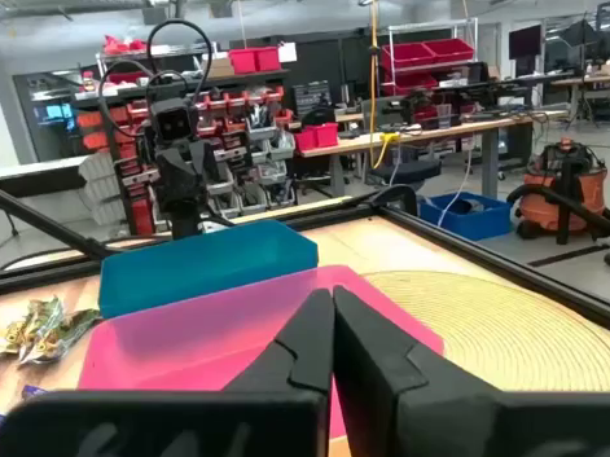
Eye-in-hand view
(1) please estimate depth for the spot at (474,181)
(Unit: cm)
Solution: About 338.5 cm.
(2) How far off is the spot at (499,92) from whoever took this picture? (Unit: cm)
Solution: I'd say 348.5 cm.
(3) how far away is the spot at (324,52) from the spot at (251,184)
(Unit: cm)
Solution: I'd say 194.1 cm.
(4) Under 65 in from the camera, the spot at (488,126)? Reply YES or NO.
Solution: NO
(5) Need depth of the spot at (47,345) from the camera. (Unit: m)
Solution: About 0.439 m from the camera.
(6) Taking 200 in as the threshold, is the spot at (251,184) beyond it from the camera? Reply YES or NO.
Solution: NO
